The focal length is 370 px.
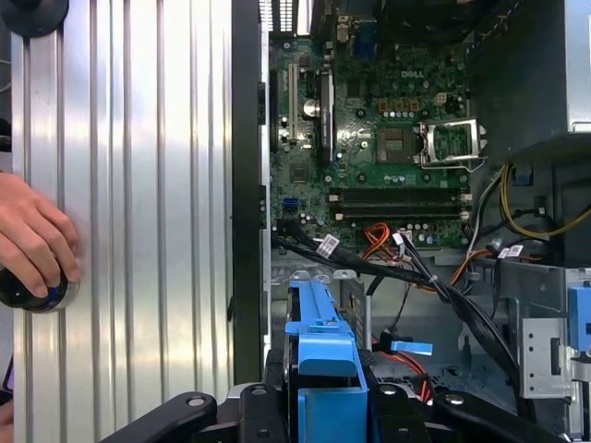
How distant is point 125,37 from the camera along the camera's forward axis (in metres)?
0.43

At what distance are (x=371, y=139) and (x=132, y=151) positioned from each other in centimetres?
28.1

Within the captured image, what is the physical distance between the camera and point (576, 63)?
28.4cm

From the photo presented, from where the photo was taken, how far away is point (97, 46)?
1.424 feet

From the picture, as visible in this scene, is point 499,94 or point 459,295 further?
point 499,94

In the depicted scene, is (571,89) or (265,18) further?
(265,18)

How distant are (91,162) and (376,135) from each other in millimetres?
335

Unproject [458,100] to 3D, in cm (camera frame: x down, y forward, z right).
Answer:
(-14.5, 42.1, 19.1)

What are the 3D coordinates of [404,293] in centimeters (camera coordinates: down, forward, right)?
(8.1, 43.6, 13.2)

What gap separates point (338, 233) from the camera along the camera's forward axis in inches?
16.38

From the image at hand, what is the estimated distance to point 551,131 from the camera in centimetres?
30.0

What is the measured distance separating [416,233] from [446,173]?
7.8 centimetres

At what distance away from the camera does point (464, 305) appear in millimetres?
341

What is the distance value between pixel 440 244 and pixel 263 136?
26.1 centimetres

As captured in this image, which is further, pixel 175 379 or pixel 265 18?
pixel 175 379

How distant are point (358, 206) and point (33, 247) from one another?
34.0 cm

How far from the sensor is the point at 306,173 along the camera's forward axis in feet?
1.37

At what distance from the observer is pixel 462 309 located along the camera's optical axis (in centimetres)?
34.3

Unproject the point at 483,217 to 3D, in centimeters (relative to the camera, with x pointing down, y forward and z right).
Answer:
(-1.0, 43.0, 22.4)

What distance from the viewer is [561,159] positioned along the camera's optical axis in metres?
0.39

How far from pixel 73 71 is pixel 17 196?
16.1 centimetres

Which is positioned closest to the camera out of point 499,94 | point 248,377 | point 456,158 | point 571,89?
point 248,377

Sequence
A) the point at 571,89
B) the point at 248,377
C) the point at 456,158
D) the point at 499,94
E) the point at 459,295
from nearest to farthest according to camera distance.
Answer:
the point at 248,377, the point at 571,89, the point at 459,295, the point at 499,94, the point at 456,158
